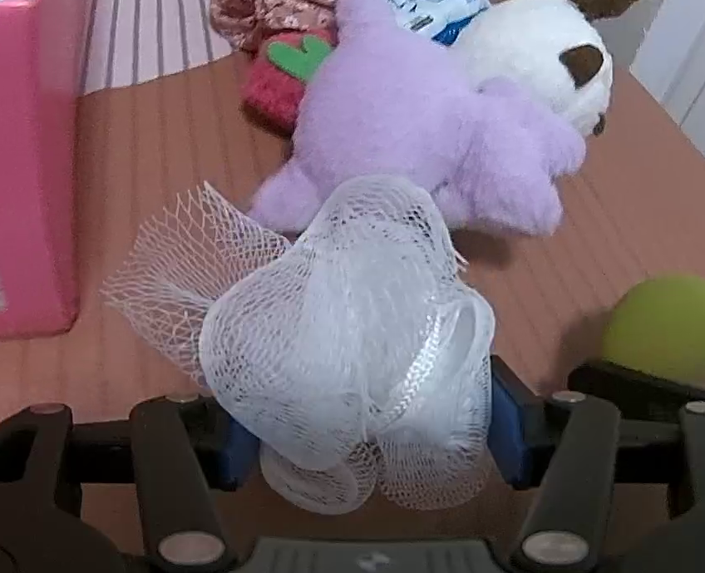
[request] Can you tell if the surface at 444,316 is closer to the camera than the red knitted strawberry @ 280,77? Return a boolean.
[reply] True
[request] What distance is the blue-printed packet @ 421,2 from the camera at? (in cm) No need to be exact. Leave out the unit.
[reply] 33
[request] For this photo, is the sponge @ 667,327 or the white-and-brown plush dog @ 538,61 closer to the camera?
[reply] sponge
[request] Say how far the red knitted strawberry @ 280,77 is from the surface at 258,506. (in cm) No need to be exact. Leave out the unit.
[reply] 16
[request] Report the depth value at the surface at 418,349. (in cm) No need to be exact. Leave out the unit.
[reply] 11
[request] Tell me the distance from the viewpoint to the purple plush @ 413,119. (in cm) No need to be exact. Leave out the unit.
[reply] 19
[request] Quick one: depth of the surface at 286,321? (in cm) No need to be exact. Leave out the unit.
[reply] 11
